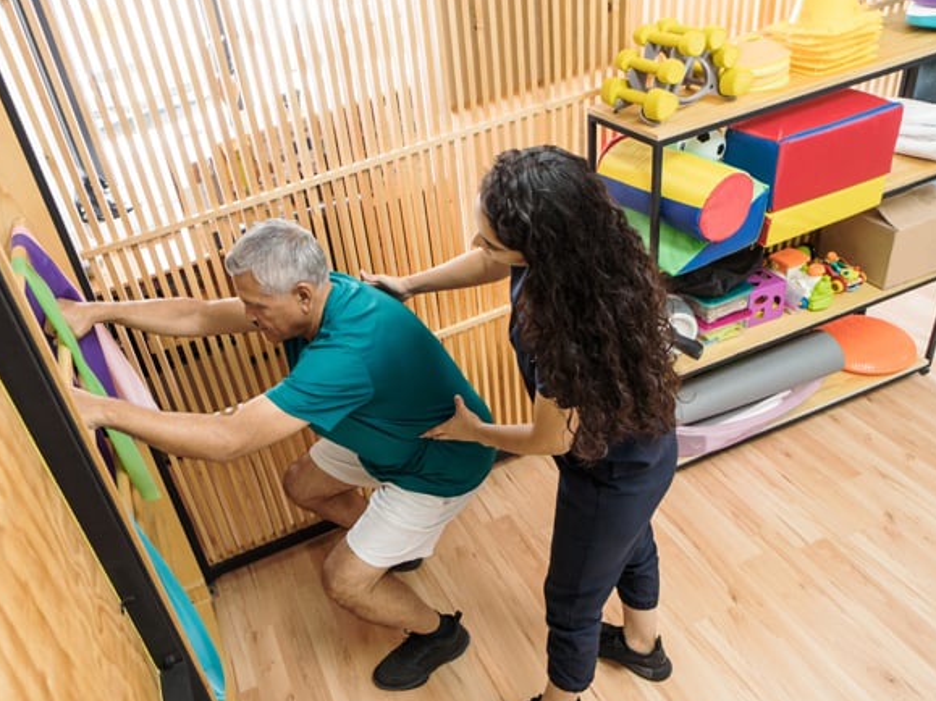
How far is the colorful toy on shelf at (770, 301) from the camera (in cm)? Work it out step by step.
Opposite edges: (764, 267), (764, 323)
Actual size: about 18.9 cm
Apparent size = 323 - 267 = 56 px
Focal length: about 780 px
Distance from the camera = focal length * actual size / apparent size = 780 * 18.9 / 56 = 263.2 cm
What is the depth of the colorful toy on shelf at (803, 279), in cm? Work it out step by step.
Opposite edges: (790, 247), (819, 311)
Actual size: about 24.7 cm
Apparent size = sqrt((819 - 790)^2 + (311 - 247)^2) = 70 px
Distance from the camera = focal length * actual size / apparent size = 780 * 24.7 / 70 = 275.2 cm
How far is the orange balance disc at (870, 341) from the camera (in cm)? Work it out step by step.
Opposite edges: (822, 327), (917, 361)
Actual size: about 38.2 cm
Apparent size = sqrt((917 - 822)^2 + (361 - 327)^2) = 101 px
Distance from the camera = focal length * actual size / apparent size = 780 * 38.2 / 101 = 295.0 cm
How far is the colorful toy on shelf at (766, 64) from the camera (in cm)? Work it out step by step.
Opposite edges: (759, 33), (758, 93)
Actual size: about 16.6 cm
Apparent size = sqrt((759 - 758)^2 + (93 - 33)^2) = 60 px
Distance from the camera = focal length * actual size / apparent size = 780 * 16.6 / 60 = 215.8 cm
